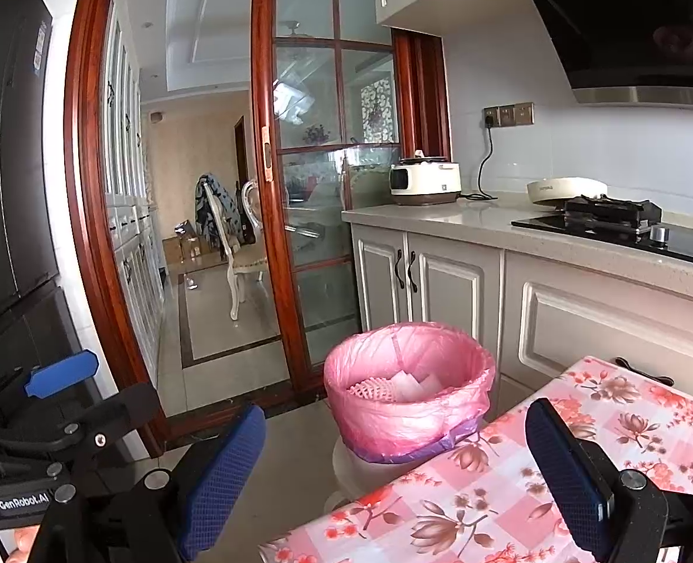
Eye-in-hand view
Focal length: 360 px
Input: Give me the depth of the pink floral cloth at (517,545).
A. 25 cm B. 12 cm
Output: A. 25 cm
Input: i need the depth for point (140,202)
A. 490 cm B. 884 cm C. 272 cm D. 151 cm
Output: C. 272 cm
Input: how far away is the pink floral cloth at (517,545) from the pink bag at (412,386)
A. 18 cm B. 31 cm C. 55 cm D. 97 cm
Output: B. 31 cm
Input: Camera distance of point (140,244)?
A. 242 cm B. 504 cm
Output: A. 242 cm
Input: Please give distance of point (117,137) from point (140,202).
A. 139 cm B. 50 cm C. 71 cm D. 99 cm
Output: D. 99 cm
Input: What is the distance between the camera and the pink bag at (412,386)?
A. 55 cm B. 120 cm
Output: A. 55 cm
